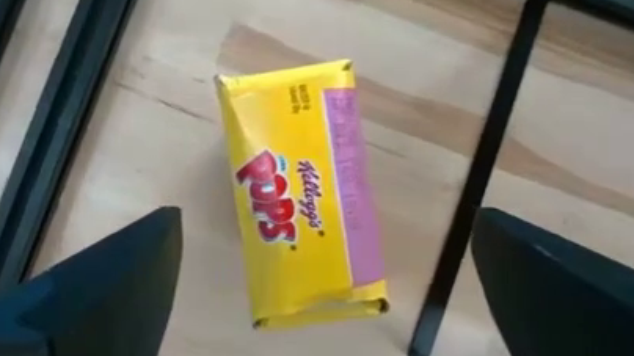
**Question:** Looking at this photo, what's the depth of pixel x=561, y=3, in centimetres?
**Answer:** 27.9 centimetres

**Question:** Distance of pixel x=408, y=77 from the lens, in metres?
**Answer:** 0.274 metres

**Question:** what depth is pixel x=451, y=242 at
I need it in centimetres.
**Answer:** 27.7 centimetres

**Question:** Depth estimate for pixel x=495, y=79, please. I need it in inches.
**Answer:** 10.9 inches

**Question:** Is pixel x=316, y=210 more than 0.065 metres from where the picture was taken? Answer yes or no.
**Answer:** yes

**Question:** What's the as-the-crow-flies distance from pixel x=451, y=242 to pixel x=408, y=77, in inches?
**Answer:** 3.6 inches

